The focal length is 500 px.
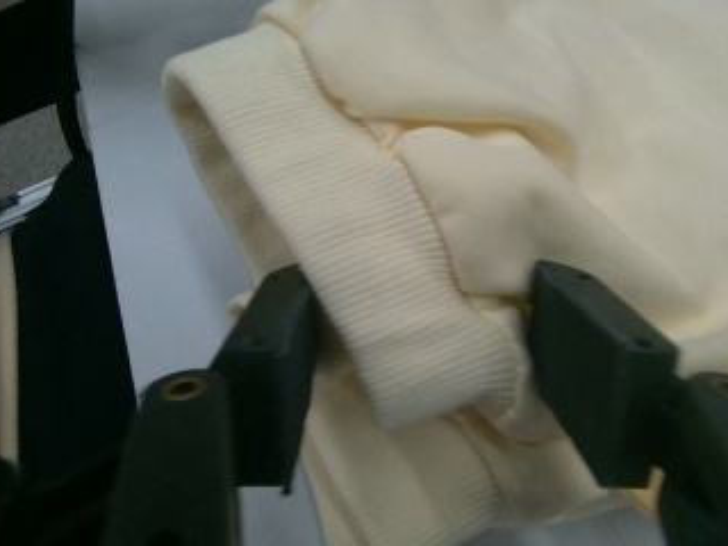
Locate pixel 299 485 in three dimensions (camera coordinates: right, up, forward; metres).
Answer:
(-0.019, -0.063, 0.146)

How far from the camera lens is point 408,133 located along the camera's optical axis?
3.96 inches

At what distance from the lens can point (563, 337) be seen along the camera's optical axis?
0.085 meters

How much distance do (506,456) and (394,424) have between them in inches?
1.09

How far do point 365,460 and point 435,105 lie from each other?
0.078 meters

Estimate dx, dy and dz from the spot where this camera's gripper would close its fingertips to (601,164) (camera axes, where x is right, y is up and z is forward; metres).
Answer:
(0.049, 0.034, 0.013)

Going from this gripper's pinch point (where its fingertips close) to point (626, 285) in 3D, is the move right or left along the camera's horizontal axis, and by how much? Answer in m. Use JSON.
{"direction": "right", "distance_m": 0.042}

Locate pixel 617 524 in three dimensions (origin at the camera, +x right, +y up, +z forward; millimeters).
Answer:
(60, -59, 114)

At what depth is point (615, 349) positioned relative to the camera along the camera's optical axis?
70mm

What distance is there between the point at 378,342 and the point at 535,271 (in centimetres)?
3.4

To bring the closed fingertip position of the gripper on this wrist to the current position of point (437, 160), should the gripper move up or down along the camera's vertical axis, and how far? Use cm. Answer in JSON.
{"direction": "up", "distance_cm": 2.8}

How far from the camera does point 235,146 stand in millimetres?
99

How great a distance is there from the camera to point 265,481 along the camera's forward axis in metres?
0.074

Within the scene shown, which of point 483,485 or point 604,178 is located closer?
point 483,485

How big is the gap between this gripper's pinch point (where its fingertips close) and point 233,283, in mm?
96

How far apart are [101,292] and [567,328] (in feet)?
0.854

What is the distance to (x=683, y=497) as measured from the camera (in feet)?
0.209

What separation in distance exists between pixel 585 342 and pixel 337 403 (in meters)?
0.057

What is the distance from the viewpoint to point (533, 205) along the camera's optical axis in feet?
0.313

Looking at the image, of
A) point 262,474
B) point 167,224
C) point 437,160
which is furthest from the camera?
point 167,224

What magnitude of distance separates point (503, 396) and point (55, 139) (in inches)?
59.25

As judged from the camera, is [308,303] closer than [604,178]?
Yes

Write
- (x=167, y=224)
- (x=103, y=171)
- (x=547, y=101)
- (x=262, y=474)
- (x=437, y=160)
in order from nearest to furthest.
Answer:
(x=262, y=474) → (x=437, y=160) → (x=547, y=101) → (x=167, y=224) → (x=103, y=171)

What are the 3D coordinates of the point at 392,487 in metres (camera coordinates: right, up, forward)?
(0.006, -0.047, 0.107)

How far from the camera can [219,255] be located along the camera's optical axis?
0.194 meters

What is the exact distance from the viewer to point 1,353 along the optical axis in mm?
259

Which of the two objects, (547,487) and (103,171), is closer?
(547,487)
